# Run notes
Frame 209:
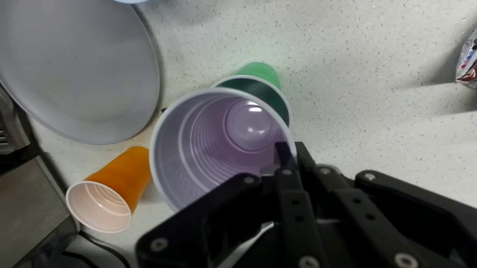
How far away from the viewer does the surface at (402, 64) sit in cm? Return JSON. {"answer_cm": 33.3}
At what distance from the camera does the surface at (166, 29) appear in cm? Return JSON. {"answer_cm": 36.1}
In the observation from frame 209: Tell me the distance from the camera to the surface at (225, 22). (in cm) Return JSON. {"answer_cm": 34.6}
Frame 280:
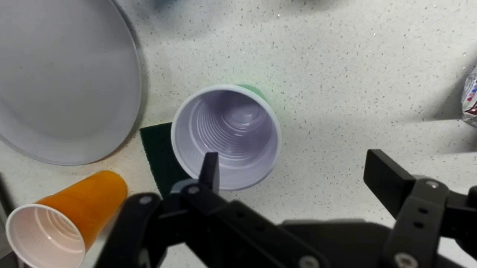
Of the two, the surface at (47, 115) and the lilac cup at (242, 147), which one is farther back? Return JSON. {"answer": "surface at (47, 115)"}
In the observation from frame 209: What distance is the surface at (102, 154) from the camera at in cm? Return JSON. {"answer_cm": 48.4}
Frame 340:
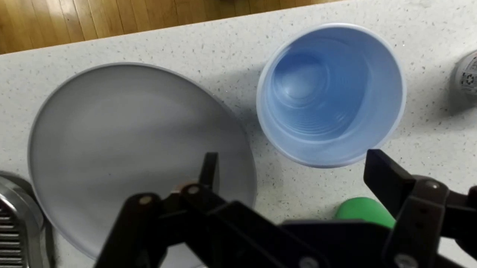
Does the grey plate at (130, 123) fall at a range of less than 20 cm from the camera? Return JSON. {"answer": false}
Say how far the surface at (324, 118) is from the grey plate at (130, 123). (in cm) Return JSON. {"answer_cm": 20.8}
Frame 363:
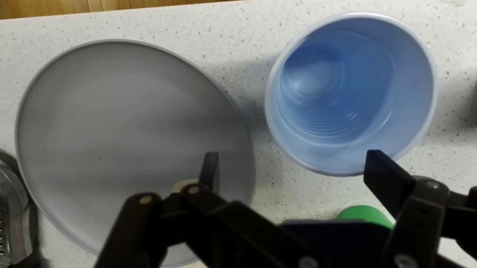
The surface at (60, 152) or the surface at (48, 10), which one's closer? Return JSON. {"answer": "surface at (60, 152)"}
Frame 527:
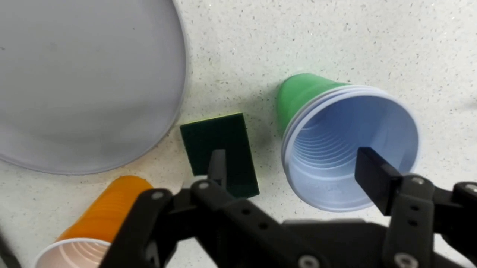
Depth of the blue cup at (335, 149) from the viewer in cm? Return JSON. {"answer_cm": 25.1}
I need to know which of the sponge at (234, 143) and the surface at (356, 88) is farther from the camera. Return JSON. {"answer": "sponge at (234, 143)"}
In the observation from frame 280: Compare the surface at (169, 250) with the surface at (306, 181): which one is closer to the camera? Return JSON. {"answer": "surface at (306, 181)"}
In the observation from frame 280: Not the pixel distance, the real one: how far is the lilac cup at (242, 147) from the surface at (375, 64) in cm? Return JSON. {"answer_cm": 18.1}
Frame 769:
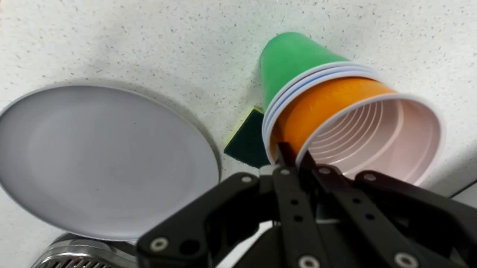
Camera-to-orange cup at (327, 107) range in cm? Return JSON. {"answer_cm": 14.1}
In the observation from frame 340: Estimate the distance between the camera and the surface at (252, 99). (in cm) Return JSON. {"answer_cm": 29.5}
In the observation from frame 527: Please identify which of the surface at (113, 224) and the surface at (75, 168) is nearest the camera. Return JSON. {"answer": "surface at (113, 224)"}
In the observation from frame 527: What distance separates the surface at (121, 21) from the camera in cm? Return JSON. {"answer_cm": 26.0}
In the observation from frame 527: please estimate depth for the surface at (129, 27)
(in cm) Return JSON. {"answer_cm": 26.2}
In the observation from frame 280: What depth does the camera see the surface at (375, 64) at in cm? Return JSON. {"answer_cm": 31.2}
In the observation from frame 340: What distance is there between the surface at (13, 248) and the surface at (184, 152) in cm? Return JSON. {"answer_cm": 22.2}
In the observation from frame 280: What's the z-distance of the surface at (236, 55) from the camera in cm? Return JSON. {"answer_cm": 32.9}
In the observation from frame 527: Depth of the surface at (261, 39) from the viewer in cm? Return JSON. {"answer_cm": 27.8}
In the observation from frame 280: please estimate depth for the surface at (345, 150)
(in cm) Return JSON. {"answer_cm": 34.7}
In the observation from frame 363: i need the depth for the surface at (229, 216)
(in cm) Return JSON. {"answer_cm": 9.1}
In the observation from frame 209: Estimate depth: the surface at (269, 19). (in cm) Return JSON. {"answer_cm": 33.6}
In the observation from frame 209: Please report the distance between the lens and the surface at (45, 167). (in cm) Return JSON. {"answer_cm": 49.0}
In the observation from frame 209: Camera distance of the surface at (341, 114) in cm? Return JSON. {"answer_cm": 37.6}
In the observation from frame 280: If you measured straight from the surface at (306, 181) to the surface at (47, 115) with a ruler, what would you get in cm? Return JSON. {"answer_cm": 36.9}
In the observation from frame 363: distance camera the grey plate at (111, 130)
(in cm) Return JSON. {"answer_cm": 29.7}
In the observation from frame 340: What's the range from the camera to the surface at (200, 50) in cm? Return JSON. {"answer_cm": 28.4}
